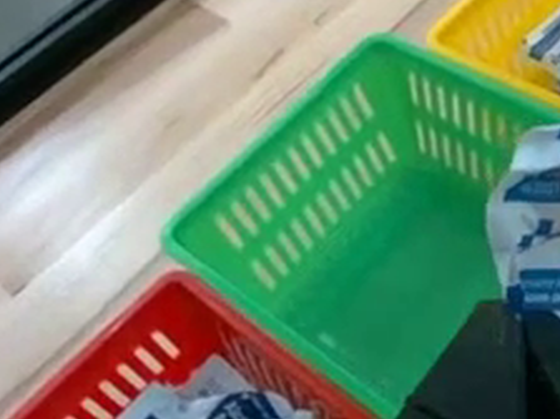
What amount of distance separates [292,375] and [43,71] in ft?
0.870

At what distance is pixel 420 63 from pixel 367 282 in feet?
0.275

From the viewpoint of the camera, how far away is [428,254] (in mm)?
306

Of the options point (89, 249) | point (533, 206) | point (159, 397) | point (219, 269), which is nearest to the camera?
point (533, 206)

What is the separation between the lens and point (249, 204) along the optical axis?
0.967 ft

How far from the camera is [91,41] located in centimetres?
44.7

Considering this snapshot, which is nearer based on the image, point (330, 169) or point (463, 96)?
point (463, 96)

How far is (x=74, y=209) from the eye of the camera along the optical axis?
38.7cm

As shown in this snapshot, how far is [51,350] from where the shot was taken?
0.343 m

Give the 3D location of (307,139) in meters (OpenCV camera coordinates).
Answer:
(0.011, -0.026, 0.300)

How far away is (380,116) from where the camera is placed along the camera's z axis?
316 mm

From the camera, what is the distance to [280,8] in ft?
1.394

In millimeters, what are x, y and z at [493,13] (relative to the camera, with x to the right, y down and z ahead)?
(83, -77, 308)

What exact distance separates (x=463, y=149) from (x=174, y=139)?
5.77 inches

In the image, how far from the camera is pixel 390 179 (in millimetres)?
328

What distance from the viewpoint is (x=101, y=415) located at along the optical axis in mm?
271

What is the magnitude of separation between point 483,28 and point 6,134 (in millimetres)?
246

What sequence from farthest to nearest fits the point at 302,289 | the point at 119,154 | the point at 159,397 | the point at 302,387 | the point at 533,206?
1. the point at 119,154
2. the point at 302,289
3. the point at 159,397
4. the point at 302,387
5. the point at 533,206

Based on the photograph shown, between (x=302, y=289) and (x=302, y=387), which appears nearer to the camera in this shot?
(x=302, y=387)

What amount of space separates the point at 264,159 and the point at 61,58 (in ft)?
0.628

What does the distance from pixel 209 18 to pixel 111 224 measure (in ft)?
0.424

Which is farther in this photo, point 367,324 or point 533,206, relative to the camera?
point 367,324

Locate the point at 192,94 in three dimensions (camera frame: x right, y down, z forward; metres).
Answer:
(-0.040, -0.055, 0.407)
